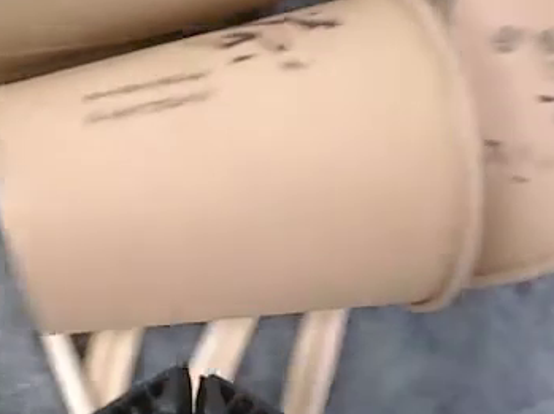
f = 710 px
> Tell me if the tan paper cup at pixel (281,164) would slide into a 0.9 in opening without touching the sides. Reply YES or NO.
NO
